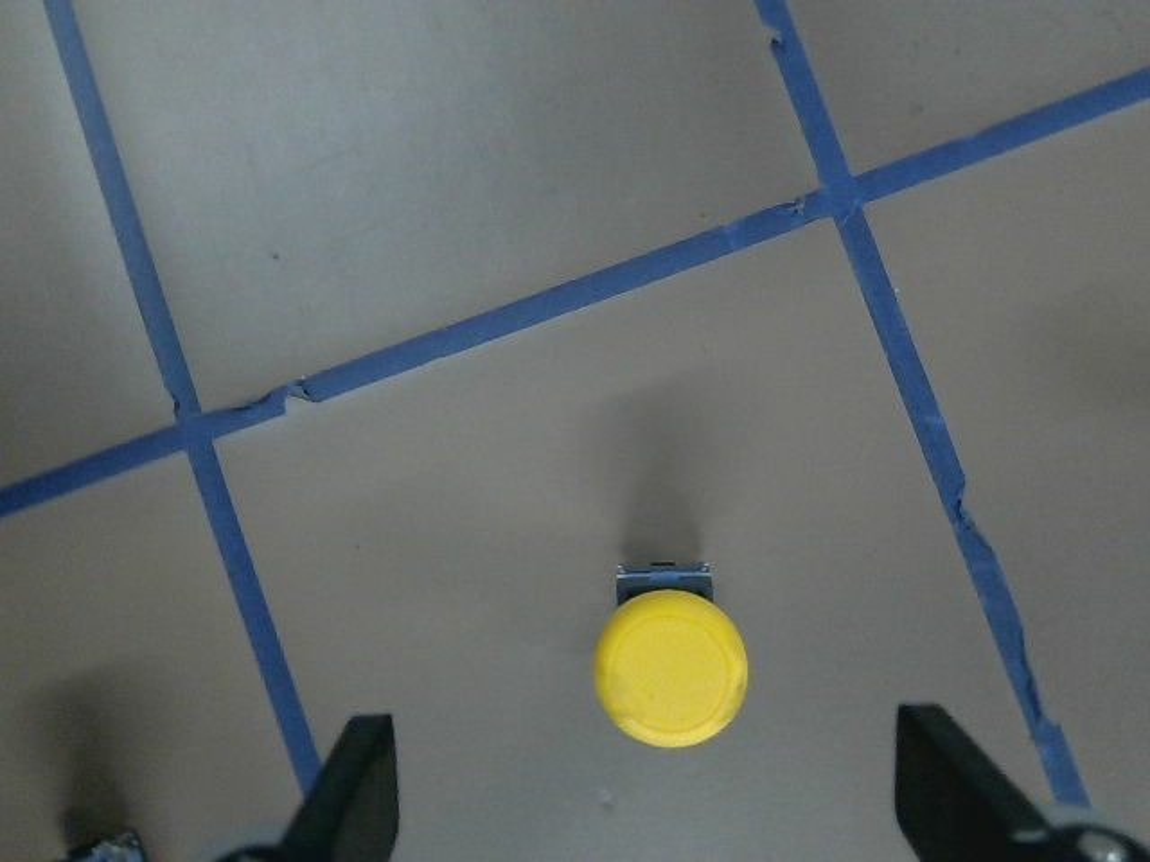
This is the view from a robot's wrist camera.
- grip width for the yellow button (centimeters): 4.1
